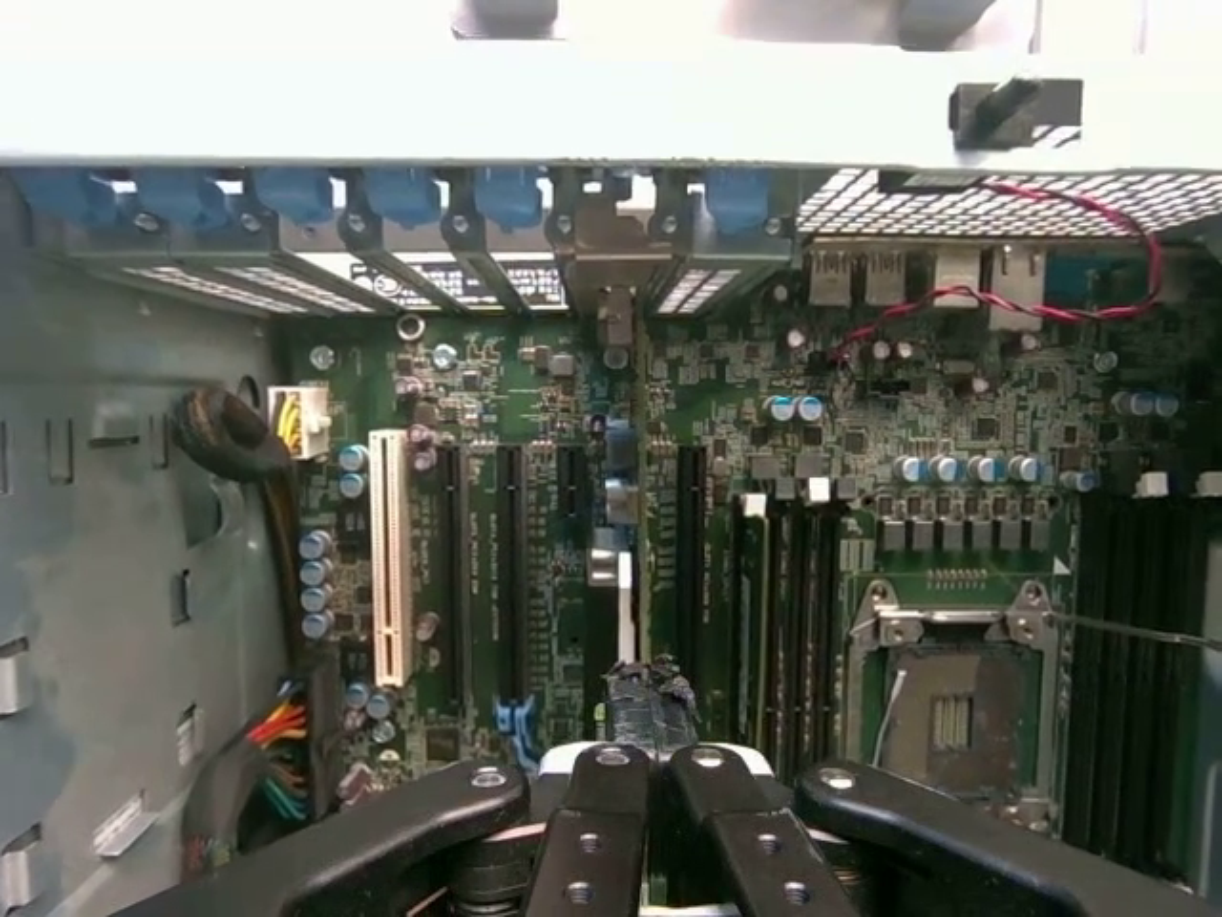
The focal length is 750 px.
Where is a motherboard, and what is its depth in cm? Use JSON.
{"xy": [804, 516], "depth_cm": 25.7}
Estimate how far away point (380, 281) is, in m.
0.193
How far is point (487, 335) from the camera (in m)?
0.256
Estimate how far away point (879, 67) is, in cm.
10.5
